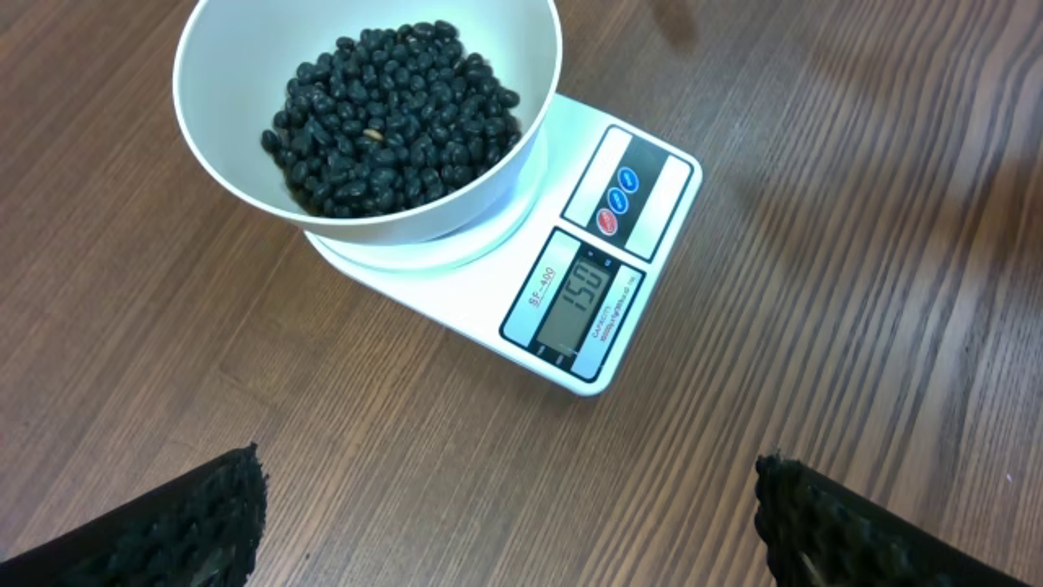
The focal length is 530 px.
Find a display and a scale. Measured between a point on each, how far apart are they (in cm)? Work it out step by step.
Display: pixel (589, 279), depth ≈ 28.2 cm
Scale: pixel (533, 279), depth ≈ 27.9 cm
Difference in the image plane ≈ 2.9 cm
Depth difference = 28.2 - 27.9 = 0.3 cm
Straight-line distance = √(difference in the image plane² + depth difference²) = √(2.9² + 0.3²) = 2.9 cm
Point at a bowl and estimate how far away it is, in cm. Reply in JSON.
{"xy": [248, 38], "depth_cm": 25.7}
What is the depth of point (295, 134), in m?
0.273
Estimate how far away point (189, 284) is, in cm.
30.5
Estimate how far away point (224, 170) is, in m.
0.220
